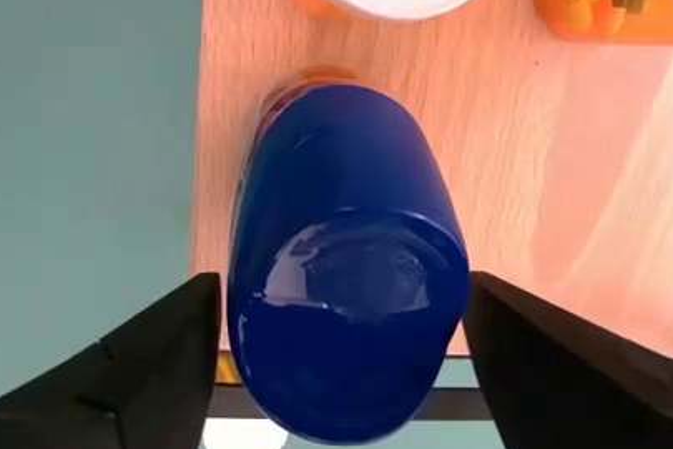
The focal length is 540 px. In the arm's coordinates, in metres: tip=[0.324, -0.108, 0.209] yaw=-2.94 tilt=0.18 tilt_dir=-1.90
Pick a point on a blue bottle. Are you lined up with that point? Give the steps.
Blue bottle: at (349, 268)
Spot straight below the gripper: (356, 304)
Error right in the image ≈ -0.003 m
Error up in the image ≈ 0.013 m
Image right, in the arm's axes = (cos(yaw), sin(yaw)) = (cos(-2.94), sin(-2.94)) = (-0.980, -0.200)
Image up, in the arm's axes = (-sin(yaw), cos(yaw)) = (0.200, -0.980)
Move = error right * image right + error up * image up = -0.003 * (-0.980, -0.200) + 0.013 * (0.200, -0.980) = (0.006, -0.012) m
Goal = tip + move = (0.324, -0.108) + (0.006, -0.012) = (0.330, -0.120) m
Length of the move = sqrt(0.006^2 + (-0.012)^2) = 0.013 m
Lined up (within 0.02 m)? 0.013 < 0.02, so yes
